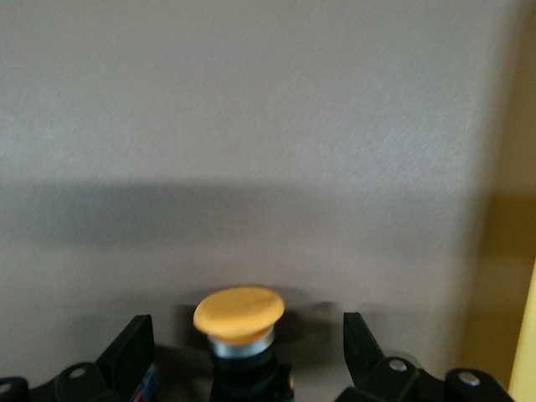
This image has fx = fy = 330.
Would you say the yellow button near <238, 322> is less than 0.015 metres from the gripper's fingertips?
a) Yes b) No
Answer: b
